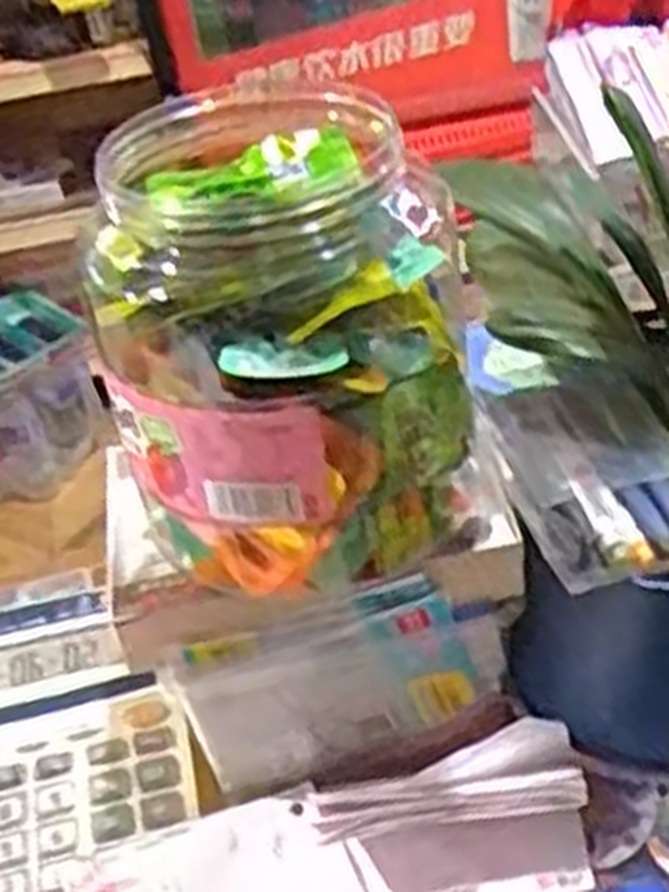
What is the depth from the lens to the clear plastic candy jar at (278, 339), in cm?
56.9
